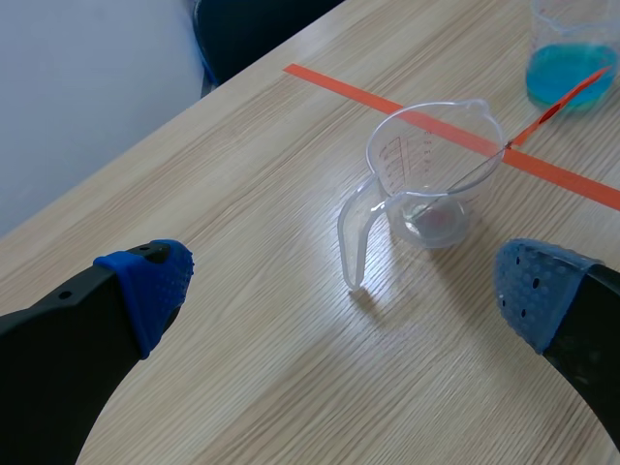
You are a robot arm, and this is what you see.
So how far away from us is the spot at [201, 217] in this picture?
Approximately 16.1 in.
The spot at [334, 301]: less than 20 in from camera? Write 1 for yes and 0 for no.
1
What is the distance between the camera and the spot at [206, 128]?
Approximately 19.9 in.
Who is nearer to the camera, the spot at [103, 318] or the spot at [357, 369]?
The spot at [103, 318].
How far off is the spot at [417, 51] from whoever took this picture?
Approximately 19.4 in.
